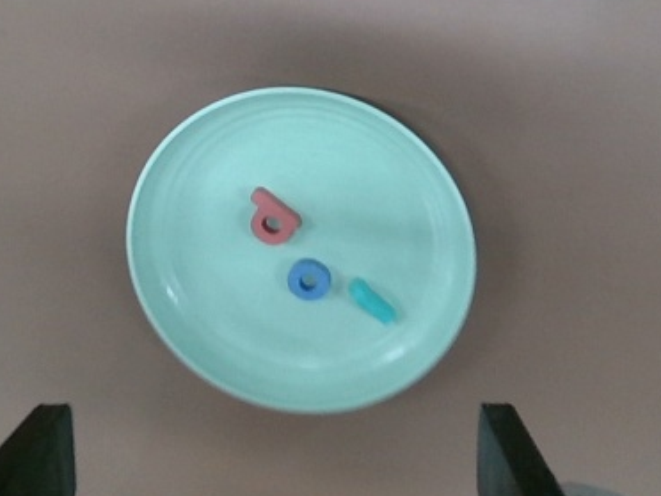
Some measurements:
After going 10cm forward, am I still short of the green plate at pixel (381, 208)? yep
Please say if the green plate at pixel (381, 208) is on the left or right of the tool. From what I can see, right.
